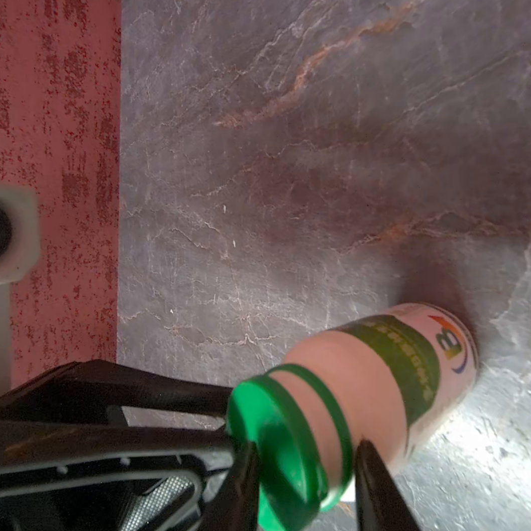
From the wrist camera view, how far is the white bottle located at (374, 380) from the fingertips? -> Approximately 34 millimetres
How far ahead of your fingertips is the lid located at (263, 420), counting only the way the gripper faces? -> Approximately 6 millimetres
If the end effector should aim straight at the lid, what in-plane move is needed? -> 10 millimetres to the left and 9 millimetres up
